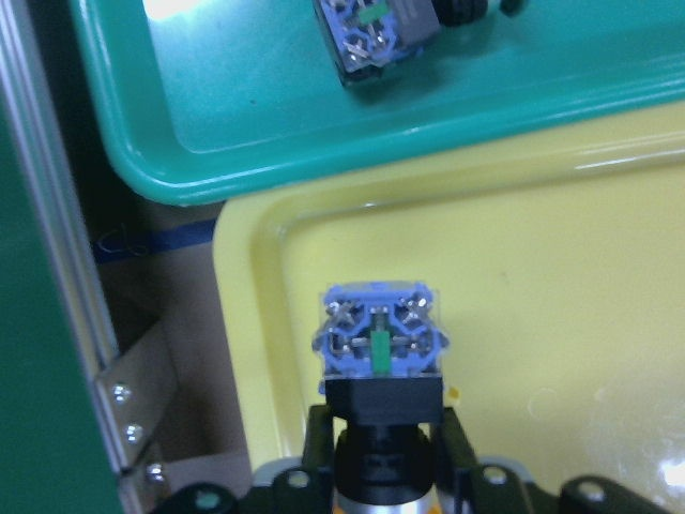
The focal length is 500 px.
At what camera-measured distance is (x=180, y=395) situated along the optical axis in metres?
0.23

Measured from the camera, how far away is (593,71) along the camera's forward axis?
0.701ft

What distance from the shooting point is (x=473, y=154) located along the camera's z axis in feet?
0.64

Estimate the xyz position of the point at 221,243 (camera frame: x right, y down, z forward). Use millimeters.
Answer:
(-48, -5, 193)

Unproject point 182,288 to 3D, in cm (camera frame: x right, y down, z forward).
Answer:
(-7.3, 1.4, 22.4)

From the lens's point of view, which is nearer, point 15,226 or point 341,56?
point 15,226

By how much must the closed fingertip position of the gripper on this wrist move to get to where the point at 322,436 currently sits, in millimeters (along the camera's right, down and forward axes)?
(-18, -9, -24)

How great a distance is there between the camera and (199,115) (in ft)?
0.68

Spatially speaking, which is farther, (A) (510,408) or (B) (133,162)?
(A) (510,408)

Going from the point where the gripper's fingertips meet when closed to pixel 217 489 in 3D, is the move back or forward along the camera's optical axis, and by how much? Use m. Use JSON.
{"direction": "back", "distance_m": 0.052}

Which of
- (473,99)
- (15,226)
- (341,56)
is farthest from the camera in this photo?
(473,99)

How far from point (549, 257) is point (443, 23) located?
0.373ft

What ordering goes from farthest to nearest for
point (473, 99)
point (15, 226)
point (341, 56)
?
point (473, 99)
point (341, 56)
point (15, 226)

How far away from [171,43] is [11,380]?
14.0 centimetres

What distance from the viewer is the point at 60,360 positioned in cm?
15.5

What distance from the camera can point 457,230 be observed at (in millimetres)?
227

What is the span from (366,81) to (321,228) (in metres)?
0.07

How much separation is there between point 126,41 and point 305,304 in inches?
5.07

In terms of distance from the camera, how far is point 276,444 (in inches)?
8.11

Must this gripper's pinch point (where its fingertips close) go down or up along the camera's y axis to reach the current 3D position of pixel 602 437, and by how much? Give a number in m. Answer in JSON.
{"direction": "down", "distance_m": 0.031}

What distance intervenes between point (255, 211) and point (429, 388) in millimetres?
95

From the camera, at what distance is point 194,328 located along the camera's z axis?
22.7 cm

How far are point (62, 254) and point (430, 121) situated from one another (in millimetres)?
138

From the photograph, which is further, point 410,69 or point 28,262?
point 410,69

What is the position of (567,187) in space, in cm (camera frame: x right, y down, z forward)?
(10.2, -3.2, 22.7)

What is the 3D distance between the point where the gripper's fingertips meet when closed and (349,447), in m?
0.02

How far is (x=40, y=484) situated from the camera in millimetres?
161
